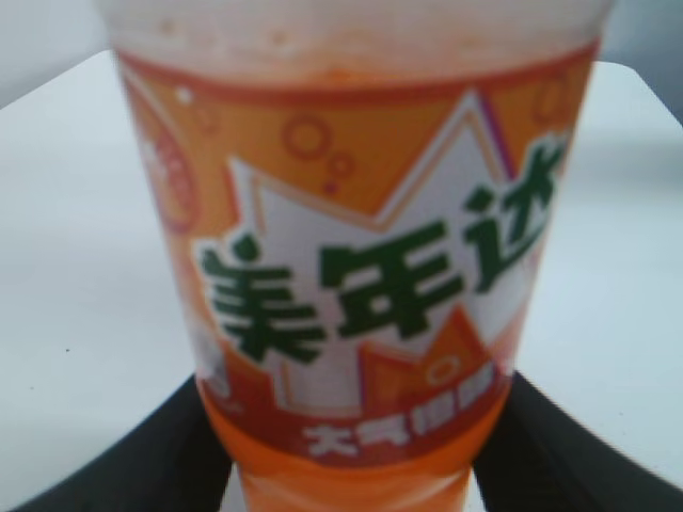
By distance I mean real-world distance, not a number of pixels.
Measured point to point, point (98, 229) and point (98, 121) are 0.178 m apart.
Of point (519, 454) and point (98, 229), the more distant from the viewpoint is point (98, 229).
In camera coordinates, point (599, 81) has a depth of 0.506 m.
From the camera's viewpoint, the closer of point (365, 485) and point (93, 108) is point (365, 485).
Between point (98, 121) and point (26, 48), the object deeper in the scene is point (26, 48).
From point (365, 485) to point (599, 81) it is 0.528 m.
